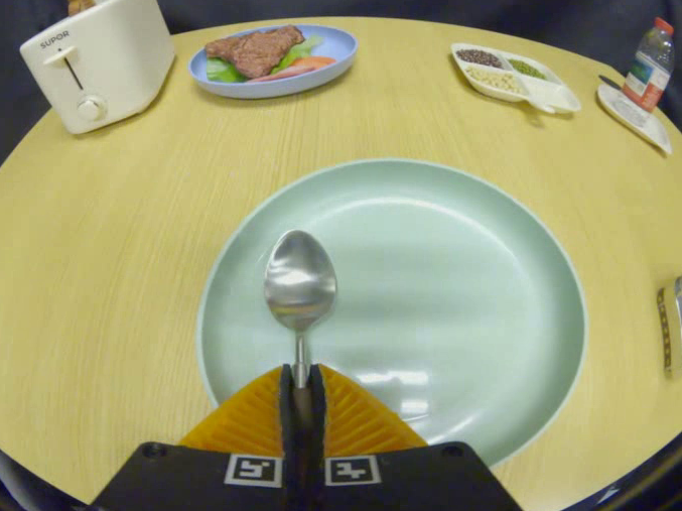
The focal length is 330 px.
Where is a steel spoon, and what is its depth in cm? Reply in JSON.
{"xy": [299, 282], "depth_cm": 16.1}
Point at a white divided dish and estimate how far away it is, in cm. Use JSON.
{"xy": [514, 75], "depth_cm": 30.3}
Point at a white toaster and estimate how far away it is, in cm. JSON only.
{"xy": [99, 57], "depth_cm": 21.6}
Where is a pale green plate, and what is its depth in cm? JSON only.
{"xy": [463, 304], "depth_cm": 16.5}
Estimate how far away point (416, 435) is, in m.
0.078
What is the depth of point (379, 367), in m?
0.148
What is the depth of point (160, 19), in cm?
29.6
